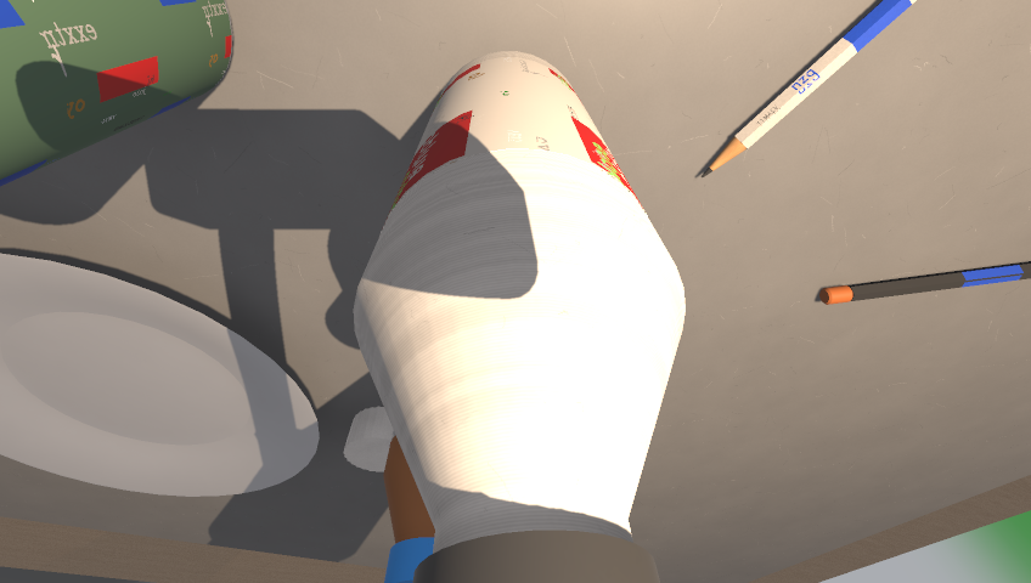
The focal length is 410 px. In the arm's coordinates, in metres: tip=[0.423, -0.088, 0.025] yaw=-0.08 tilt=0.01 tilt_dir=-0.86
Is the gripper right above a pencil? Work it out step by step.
Pencil: pixel (812, 78)
Spot straight below the gripper: (501, 296)
Gap right in the picture ~ 0.123 m
Gap up in the picture ~ 0.087 m
Picture right, in the arm's axes = (cos(yaw), sin(yaw)) = (cos(-0.08), sin(-0.08)) = (0.997, -0.080)
Picture up, in the arm's axes = (-sin(yaw), cos(yaw)) = (0.080, 0.997)
Move = gap right * picture right + gap up * picture up = 0.123 * (0.997, -0.080) + 0.087 * (0.080, 0.997) = (0.130, 0.077) m
Goal = tip + move = (0.423, -0.088) + (0.130, 0.077) = (0.553, -0.011) m
Length of the move = sqrt(0.130**2 + 0.077**2) = 0.151 m
Lined up (within 0.02 m)? 0.151 >= 0.02, so no
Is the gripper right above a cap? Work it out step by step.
Cap: pixel (368, 440)
Spot straight below the gripper: (501, 296)
Gap right in the picture ~ -0.092 m
Gap up in the picture ~ -0.140 m
Picture right, in the arm's axes = (cos(yaw), sin(yaw)) = (cos(-0.08), sin(-0.08)) = (0.997, -0.080)
Picture up, in the arm's axes = (-sin(yaw), cos(yaw)) = (0.080, 0.997)
Move = gap right * picture right + gap up * picture up = -0.092 * (0.997, -0.080) + (-0.140) * (0.080, 0.997) = (-0.103, -0.132) m
Goal = tip + move = (0.423, -0.088) + (-0.103, -0.132) = (0.320, -0.220) m
Length of the move = sqrt((-0.103)**2 + (-0.132)**2) = 0.167 m
Lined up (within 0.02 m)? 0.167 >= 0.02, so no
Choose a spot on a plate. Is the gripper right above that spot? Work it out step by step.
Plate: pixel (140, 389)
Spot straight below the gripper: (501, 296)
Gap right in the picture ~ -0.242 m
Gap up in the picture ~ -0.108 m
Picture right, in the arm's axes = (cos(yaw), sin(yaw)) = (cos(-0.08), sin(-0.08)) = (0.997, -0.080)
Picture up, in the arm's axes = (-sin(yaw), cos(yaw)) = (0.080, 0.997)
Move = gap right * picture right + gap up * picture up = -0.242 * (0.997, -0.080) + (-0.108) * (0.080, 0.997) = (-0.250, -0.088) m
Goal = tip + move = (0.423, -0.088) + (-0.250, -0.088) = (0.173, -0.176) m
Length of the move = sqrt((-0.250)**2 + (-0.088)**2) = 0.265 m
Lined up (within 0.02 m)? 0.265 >= 0.02, so no
